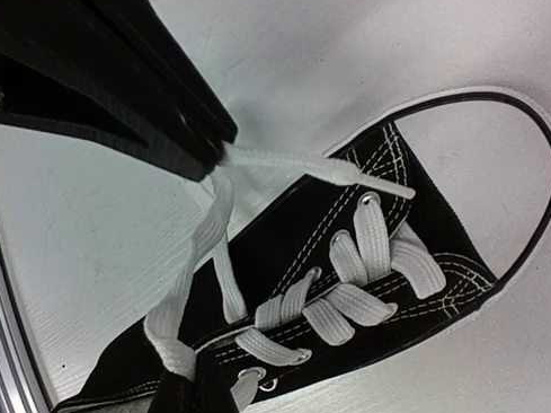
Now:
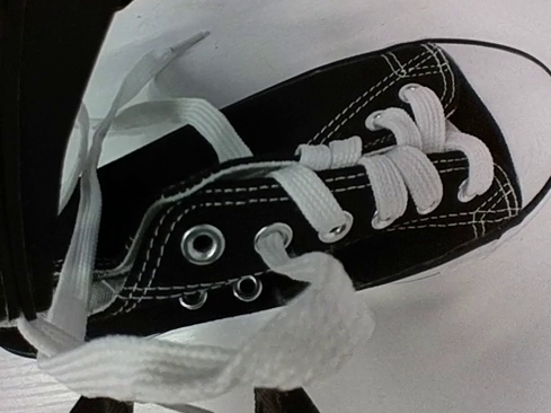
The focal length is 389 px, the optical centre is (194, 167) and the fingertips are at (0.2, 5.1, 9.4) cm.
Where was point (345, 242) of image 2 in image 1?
[313, 359]
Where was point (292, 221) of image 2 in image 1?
[260, 364]
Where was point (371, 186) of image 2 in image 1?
[314, 329]
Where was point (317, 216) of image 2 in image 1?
[274, 359]
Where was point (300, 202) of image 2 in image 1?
[257, 355]
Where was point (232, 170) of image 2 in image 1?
[210, 343]
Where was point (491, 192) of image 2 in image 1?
[453, 283]
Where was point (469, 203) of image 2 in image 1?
[431, 297]
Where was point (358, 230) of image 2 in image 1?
[321, 351]
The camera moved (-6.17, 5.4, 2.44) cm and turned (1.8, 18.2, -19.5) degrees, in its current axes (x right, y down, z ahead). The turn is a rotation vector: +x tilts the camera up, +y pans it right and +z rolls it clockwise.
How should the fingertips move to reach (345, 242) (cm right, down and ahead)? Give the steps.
In image 1: (313, 359)
Lens distortion: noticeable, but triangulation still works here
Without the rotation = (313, 359) rotated by (-1.8, -18.2, 19.5) degrees = (117, 379)
Parallax in x = 117 - 345 = -228 px
Pixels from centre = 117 - 194 = -77 px
Depth = (focal length * move right - pixels from centre * move ahead) / parallax = (389 * (-6.17) - (-77) * 2.44) / (-228) = (-2400.13 - (-187.88)) / (-228) = -2212.25 / (-228) = 9.7 cm
Right of the camera ≈ 4.0 cm
Down from the camera ≈ 2.0 cm
Offset = (right, down, depth) - fingertips = (4.0, 2.0, 9.7) - (0.2, 5.1, 9.4) = (3.8, -3.1, 0.3) cm
Is that point where the fingertips would close? no
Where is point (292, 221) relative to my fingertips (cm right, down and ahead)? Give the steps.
In image 1: (260, 364)
Lens distortion: noticeable, but triangulation still works here
Without the rotation = (260, 364) rotated by (-1.8, -18.2, 19.5) degrees = (63, 374)
Parallax in x = 63 - 292 = -229 px
Pixels from centre = 63 - 194 = -131 px
Depth = (focal length * move right - pixels from centre * move ahead) / parallax = (389 * (-6.17) - (-131) * 2.44) / (-229) = (-2400.13 - (-319.64)) / (-229) = -2080.49 / (-229) = 9.1 cm
Right of the camera = (x - centre x) * depth / focal length = (292 - 194) * 9.1 / 389 = 2.3 cm
Down from the camera = (y - centre y) * depth / focal length = (221 - 167) * 9.1 / 389 = 1.3 cm
Offset = (right, down, depth) - fingertips = (2.3, 1.3, 9.1) - (0.2, 5.1, 9.4) = (2.1, -3.8, -0.3) cm
Is that point where the fingertips would close? no
